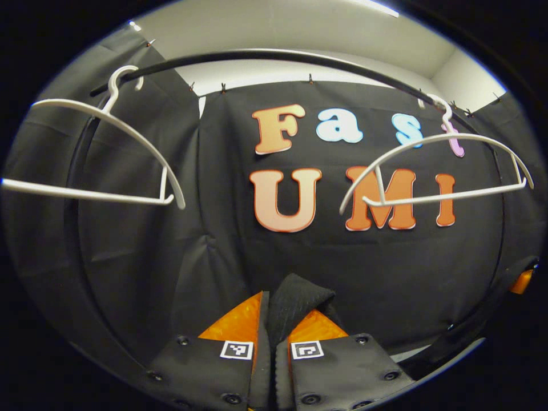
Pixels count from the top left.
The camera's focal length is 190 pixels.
How far is point (335, 135) from me, looking through this camera?
A) 32 inches
B) 61 inches
Answer: A)
Judging from the image, how far is point (263, 117) from point (339, 174)?
A) 41 inches
B) 11 inches
C) 21 inches
Answer: C)
how much further is point (197, 144) than point (390, 251) from the cam
A) 12 inches
B) 6 inches
Answer: A)
Along the viewing direction, how far away is point (269, 98)?
A) 16 inches
B) 35 inches
Answer: B)
